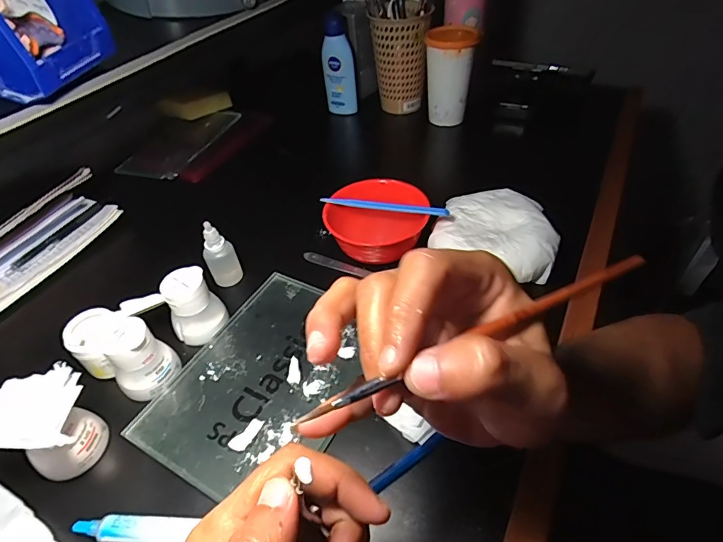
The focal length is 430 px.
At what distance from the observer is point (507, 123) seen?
68.1 cm

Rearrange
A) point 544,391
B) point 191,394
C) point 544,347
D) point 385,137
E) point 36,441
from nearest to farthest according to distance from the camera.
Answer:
point 544,391, point 544,347, point 36,441, point 191,394, point 385,137

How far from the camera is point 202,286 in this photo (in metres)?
0.389

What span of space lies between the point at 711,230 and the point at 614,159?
0.964 feet

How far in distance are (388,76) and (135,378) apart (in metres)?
0.558

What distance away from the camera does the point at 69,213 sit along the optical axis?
0.553 meters

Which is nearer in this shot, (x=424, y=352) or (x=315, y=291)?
(x=424, y=352)

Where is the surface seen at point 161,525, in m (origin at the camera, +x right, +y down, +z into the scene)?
(-0.135, 0.171, 0.288)

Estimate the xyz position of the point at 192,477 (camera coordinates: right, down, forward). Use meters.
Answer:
(-0.125, 0.152, 0.316)

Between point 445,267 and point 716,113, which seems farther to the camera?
point 716,113

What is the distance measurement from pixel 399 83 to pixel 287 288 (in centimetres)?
41.3

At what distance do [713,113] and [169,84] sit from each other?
3.061 ft

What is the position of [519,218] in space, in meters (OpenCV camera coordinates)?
(0.162, -0.053, 0.438)

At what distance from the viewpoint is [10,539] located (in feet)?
0.927

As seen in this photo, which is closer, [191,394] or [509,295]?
[509,295]

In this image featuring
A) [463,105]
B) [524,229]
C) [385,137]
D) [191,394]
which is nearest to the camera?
[191,394]

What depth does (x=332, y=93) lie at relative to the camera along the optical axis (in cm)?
71.2

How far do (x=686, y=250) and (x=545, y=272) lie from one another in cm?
73.5

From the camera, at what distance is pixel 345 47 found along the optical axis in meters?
0.650

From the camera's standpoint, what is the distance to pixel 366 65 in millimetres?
728

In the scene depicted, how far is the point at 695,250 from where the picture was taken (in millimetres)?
921

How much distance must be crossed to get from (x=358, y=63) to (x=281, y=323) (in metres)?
0.511

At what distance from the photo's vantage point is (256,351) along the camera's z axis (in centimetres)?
38.6
